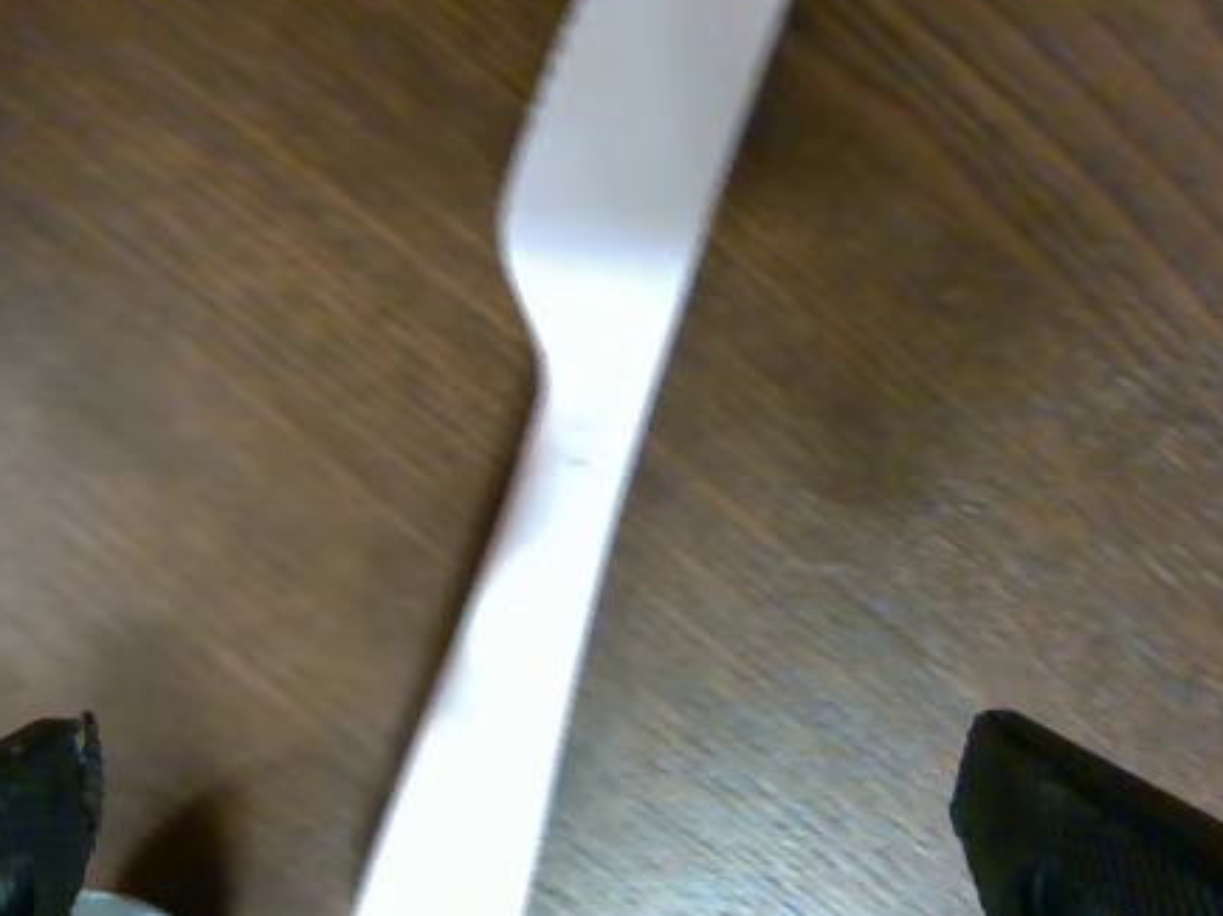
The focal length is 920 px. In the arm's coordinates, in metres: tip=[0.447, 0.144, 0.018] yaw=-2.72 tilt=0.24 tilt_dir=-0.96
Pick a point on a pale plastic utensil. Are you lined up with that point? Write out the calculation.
Pale plastic utensil: at (657, 60)
Where the gripper would land: (536, 659)
Gap right in the image ~ 0.013 m
Gap up in the image ~ 0.073 m
Image right, in the arm's axes = (cos(yaw), sin(yaw)) = (cos(-2.72), sin(-2.72)) = (-0.912, -0.409)
Image up, in the arm's axes = (-sin(yaw), cos(yaw)) = (0.409, -0.912)
Move = gap right * image right + gap up * image up = 0.013 * (-0.912, -0.409) + 0.073 * (0.409, -0.912) = (0.018, -0.072) m
Target = tip + move = (0.447, 0.144) + (0.018, -0.072) = (0.465, 0.072) m
Distance to move = sqrt(0.018**2 + (-0.072)**2) = 0.074 m
Lined up (within 0.02 m)? 0.074 >= 0.02, so no
